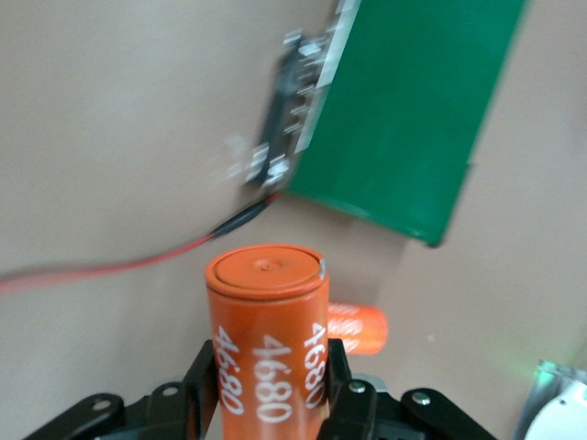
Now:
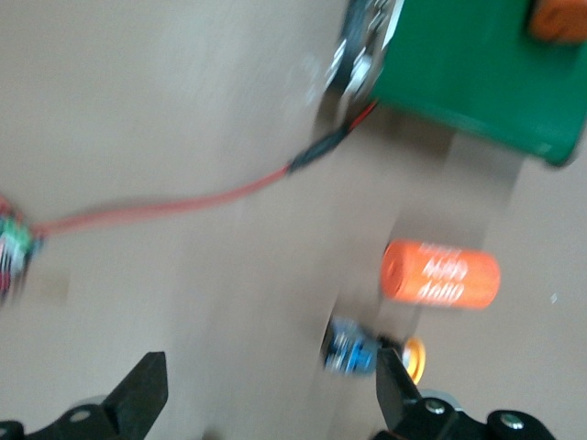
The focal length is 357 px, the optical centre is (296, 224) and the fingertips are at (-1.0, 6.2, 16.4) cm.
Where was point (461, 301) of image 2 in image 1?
[357, 350]
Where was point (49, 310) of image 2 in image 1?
out of view
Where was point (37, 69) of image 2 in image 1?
out of view
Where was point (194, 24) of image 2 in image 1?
[124, 100]
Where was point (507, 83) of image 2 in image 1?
[395, 186]
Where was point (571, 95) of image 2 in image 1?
[441, 195]
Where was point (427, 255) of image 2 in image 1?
[330, 314]
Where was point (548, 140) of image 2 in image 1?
[424, 229]
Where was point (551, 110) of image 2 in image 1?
[427, 206]
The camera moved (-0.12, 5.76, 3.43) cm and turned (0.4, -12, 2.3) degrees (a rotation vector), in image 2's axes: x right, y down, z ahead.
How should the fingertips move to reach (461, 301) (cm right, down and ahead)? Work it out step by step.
Match in image 1: (357, 350)
Lens distortion: small
With the camera's turn undone = (357, 350) rotated by (-0.4, 12, -2.3) degrees = (444, 357)
Disparity in y = 357 − 301 = 56 px
Pixels from centre = 357 − 224 = 133 px
Depth = (focal length × move down − pixels from centre × move ahead) / disparity = (357 × 5.76 − 133 × 3.43) / 56 = (2056.32 − 456.19) / 56 = 1600.13 / 56 = 28.6 cm
Right of the camera ≈ 13.4 cm
Down from the camera ≈ 6.2 cm
Offset = (right, down, depth) − fingertips = (13.4, 6.2, 28.6) − (-1.0, 6.2, 16.4) = (14.4, 0.0, 12.2) cm
If I closed now, would that point be between the fingertips? no
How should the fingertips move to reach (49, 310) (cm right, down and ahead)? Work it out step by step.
Match in image 1: out of view, so can't triangulate
Depth by eye ≈ 26.8 cm
Right of the camera ≈ -18.8 cm
Down from the camera ≈ 6.6 cm
Offset = (right, down, depth) − fingertips = (-18.8, 6.6, 26.8) − (-1.0, 6.2, 16.4) = (-17.8, 0.4, 10.4) cm
If I closed now, would that point be between the fingertips? no
